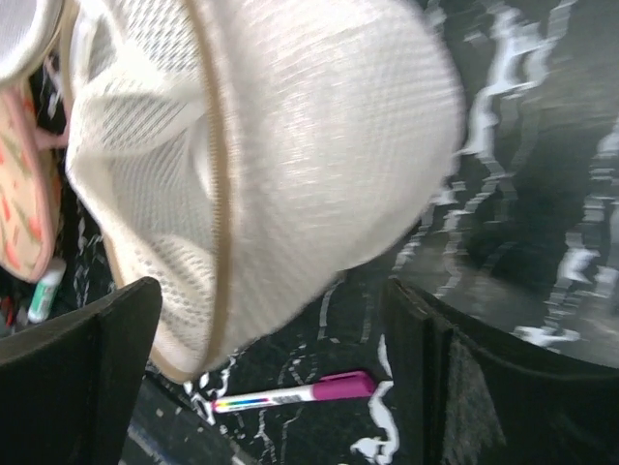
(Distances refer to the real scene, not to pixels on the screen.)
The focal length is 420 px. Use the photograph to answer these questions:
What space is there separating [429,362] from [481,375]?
1.06 inches

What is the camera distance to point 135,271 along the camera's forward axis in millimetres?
209

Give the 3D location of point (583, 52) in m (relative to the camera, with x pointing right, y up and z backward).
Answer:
(0.112, 0.074, -0.176)

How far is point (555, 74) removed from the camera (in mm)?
182

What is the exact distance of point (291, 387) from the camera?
0.281 m

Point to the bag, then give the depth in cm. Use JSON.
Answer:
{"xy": [308, 145], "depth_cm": 12.9}

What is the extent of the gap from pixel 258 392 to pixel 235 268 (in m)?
0.206

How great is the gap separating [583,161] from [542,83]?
3.8 centimetres

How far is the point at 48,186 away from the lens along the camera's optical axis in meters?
0.327

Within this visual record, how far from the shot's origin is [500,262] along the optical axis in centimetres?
20.6

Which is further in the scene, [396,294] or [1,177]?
[1,177]

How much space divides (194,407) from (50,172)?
22.7cm

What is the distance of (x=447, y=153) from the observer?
7.46 inches

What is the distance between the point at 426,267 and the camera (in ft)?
0.739

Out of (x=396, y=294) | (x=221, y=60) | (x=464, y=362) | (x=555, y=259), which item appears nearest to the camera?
(x=464, y=362)

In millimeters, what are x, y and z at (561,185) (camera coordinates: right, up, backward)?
(111, 21, -188)

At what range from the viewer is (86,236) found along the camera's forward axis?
378 millimetres

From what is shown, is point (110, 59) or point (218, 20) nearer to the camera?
point (218, 20)
